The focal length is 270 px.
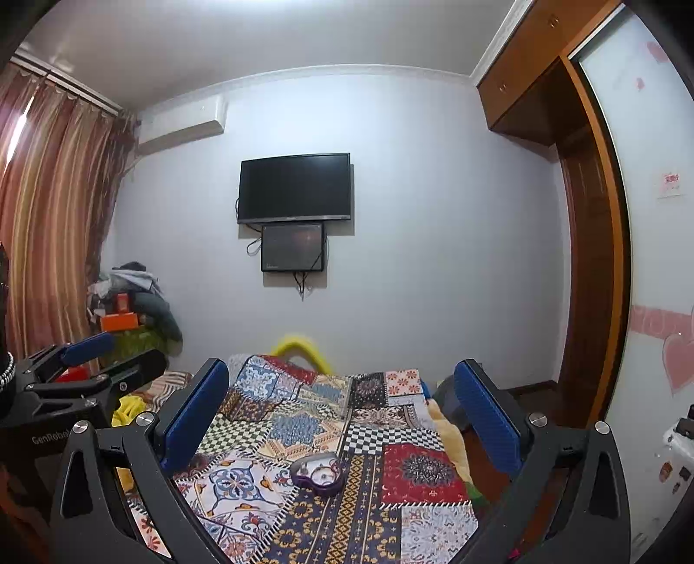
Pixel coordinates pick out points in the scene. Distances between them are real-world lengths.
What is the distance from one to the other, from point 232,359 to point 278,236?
34.16 inches

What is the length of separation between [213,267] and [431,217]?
4.857ft

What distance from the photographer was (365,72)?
60.86 inches

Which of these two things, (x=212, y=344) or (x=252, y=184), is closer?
(x=252, y=184)

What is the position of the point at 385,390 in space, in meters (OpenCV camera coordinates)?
(0.169, 0.370, 0.903)

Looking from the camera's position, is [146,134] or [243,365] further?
[146,134]

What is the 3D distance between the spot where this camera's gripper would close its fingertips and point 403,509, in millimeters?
376

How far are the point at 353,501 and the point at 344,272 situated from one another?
4.525 ft

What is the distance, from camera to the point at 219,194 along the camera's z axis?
5.457ft

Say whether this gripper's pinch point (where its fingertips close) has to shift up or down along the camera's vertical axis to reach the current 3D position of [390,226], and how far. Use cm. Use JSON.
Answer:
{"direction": "up", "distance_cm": 41.4}

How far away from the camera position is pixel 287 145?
161.8 cm

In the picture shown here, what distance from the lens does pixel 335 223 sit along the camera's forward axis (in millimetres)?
1633

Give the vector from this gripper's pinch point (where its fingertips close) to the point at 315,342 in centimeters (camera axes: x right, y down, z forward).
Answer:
(-14.8, 31.9, 156.0)

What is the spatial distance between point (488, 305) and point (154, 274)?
2.44 metres

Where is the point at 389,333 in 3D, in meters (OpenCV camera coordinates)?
(0.323, 0.290, 1.657)

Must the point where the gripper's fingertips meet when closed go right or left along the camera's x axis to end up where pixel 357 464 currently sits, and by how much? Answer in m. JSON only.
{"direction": "right", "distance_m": 0.036}

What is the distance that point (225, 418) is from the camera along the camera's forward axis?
66.3 centimetres

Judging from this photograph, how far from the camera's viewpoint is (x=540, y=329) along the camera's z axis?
159.4 centimetres

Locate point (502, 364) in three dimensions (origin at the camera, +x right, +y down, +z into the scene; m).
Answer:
(1.197, 0.560, 1.632)

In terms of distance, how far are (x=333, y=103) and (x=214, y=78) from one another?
3.507 ft

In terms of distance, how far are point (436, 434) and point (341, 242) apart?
4.119 feet

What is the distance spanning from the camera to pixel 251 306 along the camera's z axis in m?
1.70

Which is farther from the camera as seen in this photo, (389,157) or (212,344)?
(212,344)

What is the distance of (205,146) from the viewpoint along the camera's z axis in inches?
64.86

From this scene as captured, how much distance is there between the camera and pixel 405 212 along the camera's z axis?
1602mm
